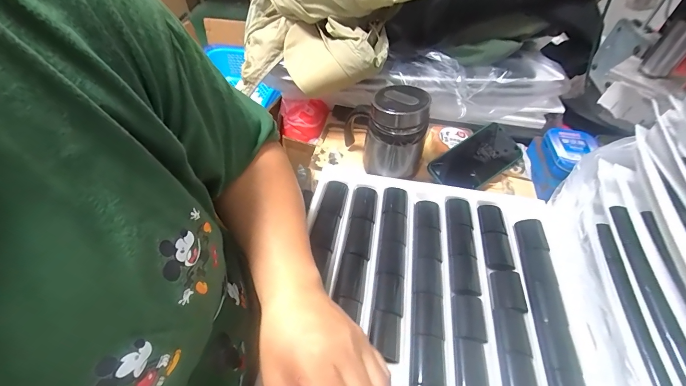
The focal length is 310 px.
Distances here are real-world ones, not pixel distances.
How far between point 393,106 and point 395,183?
0.114 m

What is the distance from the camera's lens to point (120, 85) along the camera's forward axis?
0.544ft

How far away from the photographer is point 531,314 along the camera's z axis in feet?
1.143

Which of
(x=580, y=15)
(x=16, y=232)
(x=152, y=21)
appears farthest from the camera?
(x=580, y=15)

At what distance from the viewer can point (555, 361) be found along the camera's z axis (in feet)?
1.048

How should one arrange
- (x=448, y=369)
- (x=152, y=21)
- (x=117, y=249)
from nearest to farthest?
(x=117, y=249)
(x=152, y=21)
(x=448, y=369)

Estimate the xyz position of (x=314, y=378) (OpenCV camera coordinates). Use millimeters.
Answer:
(-18, 115, 195)

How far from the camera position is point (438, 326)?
33.8 centimetres

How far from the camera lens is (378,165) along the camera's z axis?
49.6 centimetres

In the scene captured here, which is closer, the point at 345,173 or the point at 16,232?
the point at 16,232

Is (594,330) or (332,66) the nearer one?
(594,330)

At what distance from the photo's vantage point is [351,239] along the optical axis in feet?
1.355

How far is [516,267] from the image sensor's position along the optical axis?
38.4 cm

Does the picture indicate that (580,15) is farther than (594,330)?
Yes

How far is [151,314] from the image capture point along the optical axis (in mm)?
181

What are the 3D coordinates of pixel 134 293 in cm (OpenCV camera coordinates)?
(-11.5, 5.5, 17.3)

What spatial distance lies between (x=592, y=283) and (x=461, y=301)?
5.49 inches

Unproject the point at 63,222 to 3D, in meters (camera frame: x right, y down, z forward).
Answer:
(-0.132, 0.014, 0.148)

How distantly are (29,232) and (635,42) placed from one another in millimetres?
583

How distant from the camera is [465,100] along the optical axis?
52.6cm

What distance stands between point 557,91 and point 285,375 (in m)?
0.576

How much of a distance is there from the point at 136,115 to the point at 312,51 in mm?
416

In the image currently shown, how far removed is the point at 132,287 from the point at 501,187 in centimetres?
48.4
